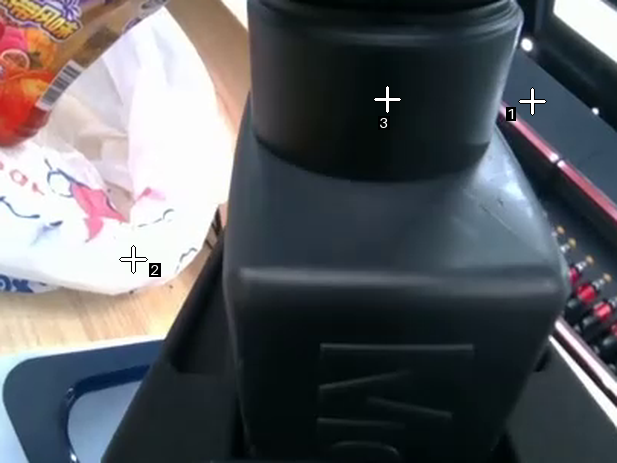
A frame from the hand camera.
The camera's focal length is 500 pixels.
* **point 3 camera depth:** 2.3in
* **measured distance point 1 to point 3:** 125.9in
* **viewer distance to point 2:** 9.8in
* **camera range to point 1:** 113.8in
